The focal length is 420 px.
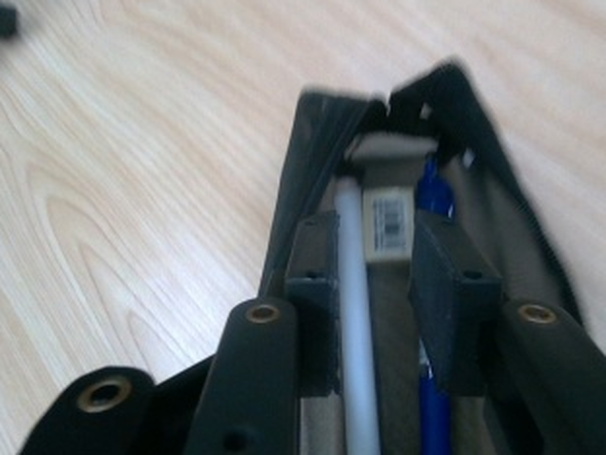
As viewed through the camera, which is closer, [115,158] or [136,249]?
[136,249]

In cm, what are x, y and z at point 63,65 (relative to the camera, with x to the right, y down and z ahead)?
(-15.2, -10.4, 28.0)

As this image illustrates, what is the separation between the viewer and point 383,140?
0.626ft

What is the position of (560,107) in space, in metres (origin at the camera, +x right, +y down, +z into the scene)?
(0.124, -0.058, 0.194)

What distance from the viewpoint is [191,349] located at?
0.651 feet

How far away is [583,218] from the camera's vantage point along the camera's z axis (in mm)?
175

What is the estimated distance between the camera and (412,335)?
17.7 cm

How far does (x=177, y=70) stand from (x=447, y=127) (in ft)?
0.591

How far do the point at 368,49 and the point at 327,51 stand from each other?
0.075ft

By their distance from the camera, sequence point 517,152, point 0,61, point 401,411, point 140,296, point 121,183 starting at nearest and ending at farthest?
point 401,411 → point 517,152 → point 140,296 → point 121,183 → point 0,61

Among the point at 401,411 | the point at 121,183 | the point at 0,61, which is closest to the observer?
the point at 401,411

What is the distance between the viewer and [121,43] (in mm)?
274

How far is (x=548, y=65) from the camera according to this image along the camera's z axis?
0.203 metres

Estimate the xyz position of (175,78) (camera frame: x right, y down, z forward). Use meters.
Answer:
(-0.074, -0.087, 0.254)

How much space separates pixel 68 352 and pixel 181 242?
0.247 feet

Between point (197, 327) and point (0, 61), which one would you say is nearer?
point (197, 327)

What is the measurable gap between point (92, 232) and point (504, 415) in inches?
8.71

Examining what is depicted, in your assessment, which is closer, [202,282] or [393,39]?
[202,282]

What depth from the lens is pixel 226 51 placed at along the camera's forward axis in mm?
252

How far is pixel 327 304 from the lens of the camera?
0.077 metres

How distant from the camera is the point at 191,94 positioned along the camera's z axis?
0.813ft

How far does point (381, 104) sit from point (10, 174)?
226 millimetres

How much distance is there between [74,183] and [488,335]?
0.786 ft
